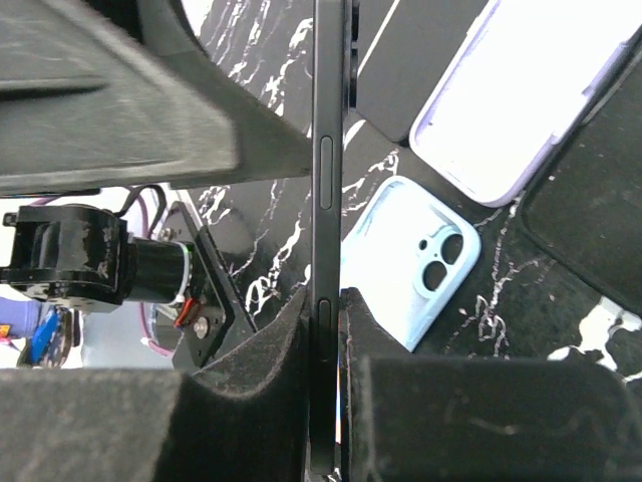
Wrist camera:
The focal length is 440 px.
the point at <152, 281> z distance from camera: 414 mm
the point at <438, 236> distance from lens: 228 mm
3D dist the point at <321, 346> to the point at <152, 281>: 347 mm
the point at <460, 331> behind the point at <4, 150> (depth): 103 mm
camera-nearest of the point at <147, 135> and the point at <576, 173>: the point at <147, 135>
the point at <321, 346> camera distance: 105 mm
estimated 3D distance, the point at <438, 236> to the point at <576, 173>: 73 mm
